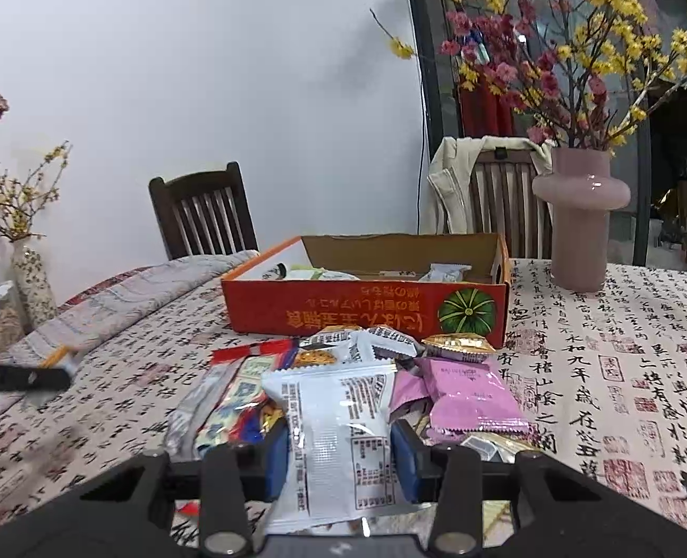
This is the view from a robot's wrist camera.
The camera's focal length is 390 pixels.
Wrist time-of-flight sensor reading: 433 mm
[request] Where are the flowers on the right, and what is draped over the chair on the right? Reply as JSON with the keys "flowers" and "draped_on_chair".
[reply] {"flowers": "in the pink vase", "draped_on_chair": "a cream-coloured cloth or garment"}
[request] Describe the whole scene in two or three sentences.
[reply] A table covered with a cloth printed with Chinese-style characters holds a pile of small packets and an open red box. A pink vase of pink and yellow flowers stands on the right, and two dark wooden chairs are behind the table against a pale wall and a dark glass area. Black gripper fingers with blue pads reach in from the bottom around a white packet.
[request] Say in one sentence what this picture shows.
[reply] A robot gripper is positioned around a white packet in front of other snack-like packets and an open box on a patterned tablecloth.
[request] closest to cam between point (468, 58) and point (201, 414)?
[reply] point (201, 414)
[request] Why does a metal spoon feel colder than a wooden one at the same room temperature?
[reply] Metal conducts heat away from your hand faster than wood does.
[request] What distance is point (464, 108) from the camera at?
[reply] approximately 128.9 centimeters
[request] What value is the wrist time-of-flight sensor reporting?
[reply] 433 mm
